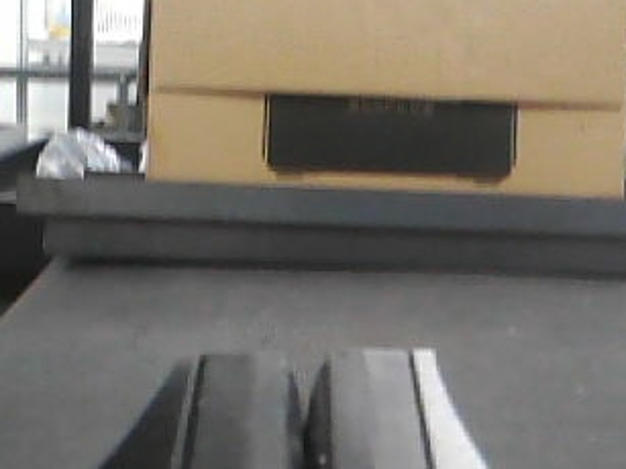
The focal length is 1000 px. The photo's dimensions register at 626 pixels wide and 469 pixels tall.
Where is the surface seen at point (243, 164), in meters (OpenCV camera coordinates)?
(-0.066, -0.067, 0.956)

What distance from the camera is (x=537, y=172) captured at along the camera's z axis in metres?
0.974

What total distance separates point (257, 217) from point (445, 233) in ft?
0.588

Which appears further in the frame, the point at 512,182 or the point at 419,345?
the point at 512,182

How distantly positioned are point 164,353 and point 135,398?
0.079 metres

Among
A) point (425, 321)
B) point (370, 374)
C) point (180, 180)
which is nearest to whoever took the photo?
point (370, 374)

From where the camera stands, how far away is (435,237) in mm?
965

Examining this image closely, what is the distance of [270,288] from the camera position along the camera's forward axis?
90.6 centimetres

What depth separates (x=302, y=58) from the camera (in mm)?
942

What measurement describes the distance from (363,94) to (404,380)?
2.829 feet

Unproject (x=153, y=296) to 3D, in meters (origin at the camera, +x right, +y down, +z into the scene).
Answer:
(-0.136, 0.053, 0.871)

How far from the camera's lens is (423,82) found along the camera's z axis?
95.1cm

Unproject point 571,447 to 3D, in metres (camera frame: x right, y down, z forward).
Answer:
(0.152, 0.124, 0.613)

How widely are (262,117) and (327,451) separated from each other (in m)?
0.869

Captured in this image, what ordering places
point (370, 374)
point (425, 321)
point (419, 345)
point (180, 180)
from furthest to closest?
point (180, 180) > point (425, 321) > point (419, 345) > point (370, 374)

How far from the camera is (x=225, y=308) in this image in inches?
33.19

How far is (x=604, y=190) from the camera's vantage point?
38.57 inches

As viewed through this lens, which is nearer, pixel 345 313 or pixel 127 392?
pixel 127 392

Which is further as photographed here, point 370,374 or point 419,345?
point 419,345

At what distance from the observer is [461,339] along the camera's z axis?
78.7 cm

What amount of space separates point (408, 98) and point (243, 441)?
2.896 ft

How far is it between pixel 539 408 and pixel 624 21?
1.493ft

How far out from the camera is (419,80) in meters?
0.951
